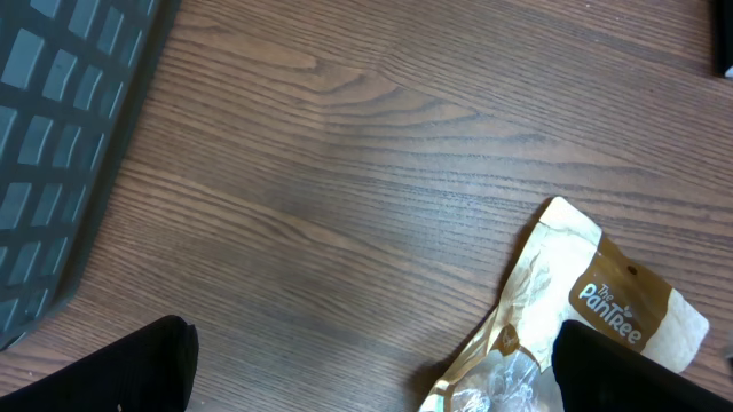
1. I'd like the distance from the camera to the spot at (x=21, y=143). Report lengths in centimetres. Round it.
18 centimetres from the camera.
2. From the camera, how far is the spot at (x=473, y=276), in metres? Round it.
Approximately 0.29 metres.
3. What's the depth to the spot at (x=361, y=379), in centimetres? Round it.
Somewhere near 29 centimetres.
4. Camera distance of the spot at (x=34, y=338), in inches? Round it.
The spot at (x=34, y=338) sits about 11 inches away.
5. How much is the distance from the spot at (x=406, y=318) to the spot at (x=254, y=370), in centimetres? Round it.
Straight line: 12 centimetres.
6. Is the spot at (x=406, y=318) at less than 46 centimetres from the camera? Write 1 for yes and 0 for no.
1
